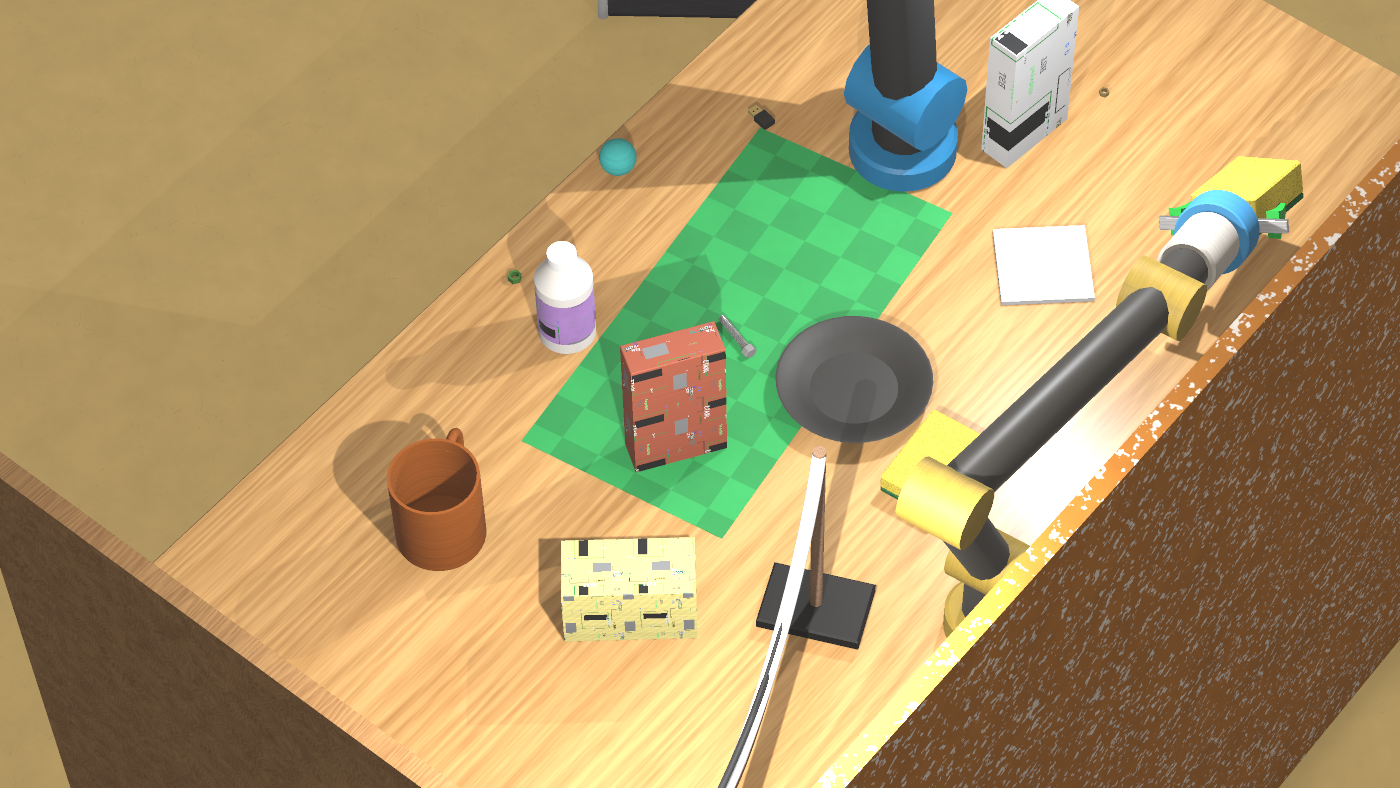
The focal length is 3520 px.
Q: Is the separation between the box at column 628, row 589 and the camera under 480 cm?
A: yes
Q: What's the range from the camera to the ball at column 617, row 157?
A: ~370 cm
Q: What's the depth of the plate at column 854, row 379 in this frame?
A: ~357 cm
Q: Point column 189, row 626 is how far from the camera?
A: ~301 cm
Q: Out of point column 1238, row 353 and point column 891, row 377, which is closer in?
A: point column 1238, row 353
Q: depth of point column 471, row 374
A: ~358 cm
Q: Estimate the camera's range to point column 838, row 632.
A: ~338 cm
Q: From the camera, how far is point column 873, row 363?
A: ~358 cm
